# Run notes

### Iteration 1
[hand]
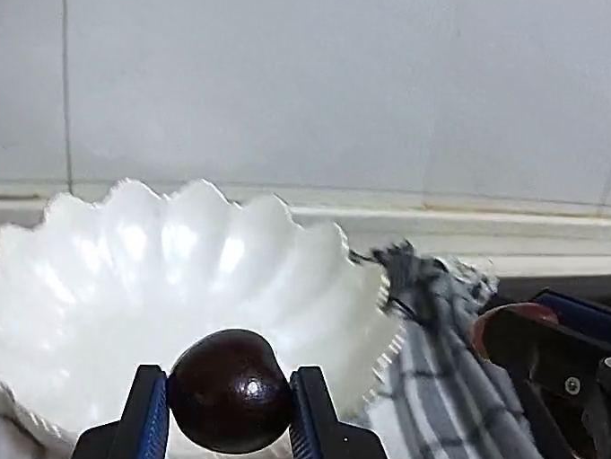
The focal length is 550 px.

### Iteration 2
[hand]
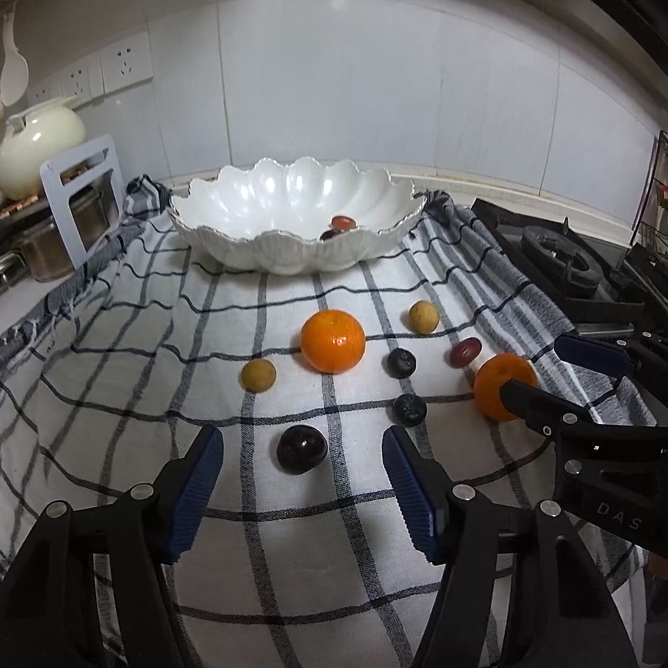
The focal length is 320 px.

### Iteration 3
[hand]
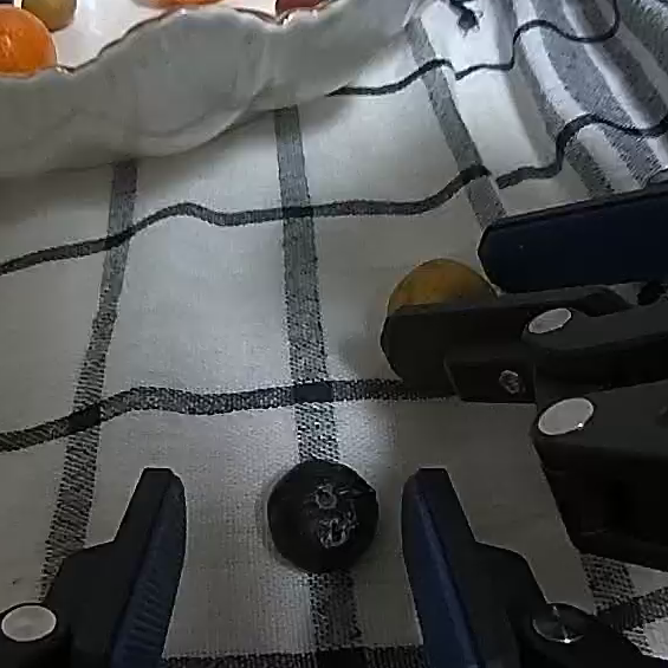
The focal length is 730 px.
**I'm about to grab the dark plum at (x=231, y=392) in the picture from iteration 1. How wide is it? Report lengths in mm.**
26 millimetres

